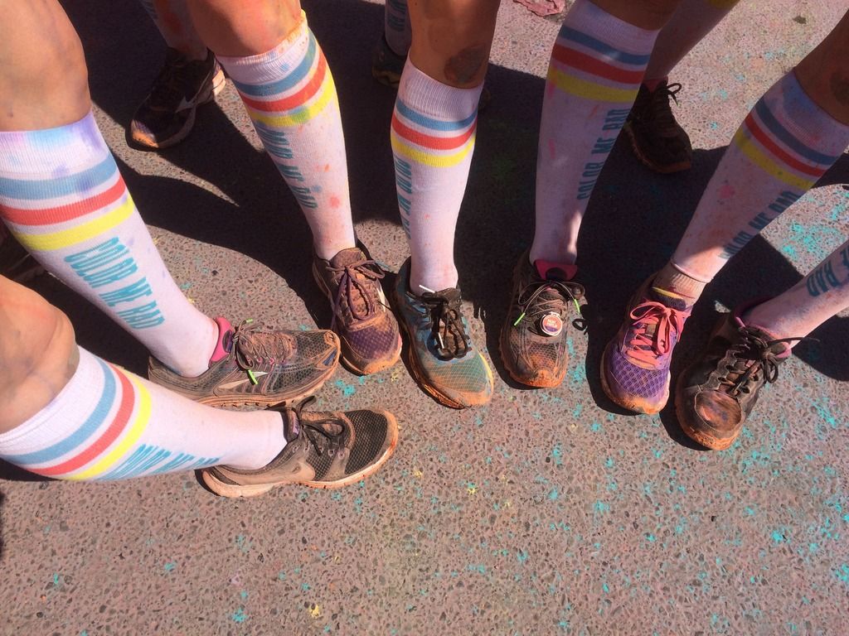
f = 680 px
### Before I pick it up, is the striped sock near (302, 130) wider than 2.1 in? True or false?
true

### Pick the farther one: the sock cuff near (272, 58) or the shoe sole near (321, 485).
the shoe sole

### Which is bigger in real life, the shoe sole near (321, 485) or the sock cuff near (272, 58)?
the shoe sole

### Guess how far the striped sock near (302, 130) is from the lens. (Unit: inches)
34.9 in

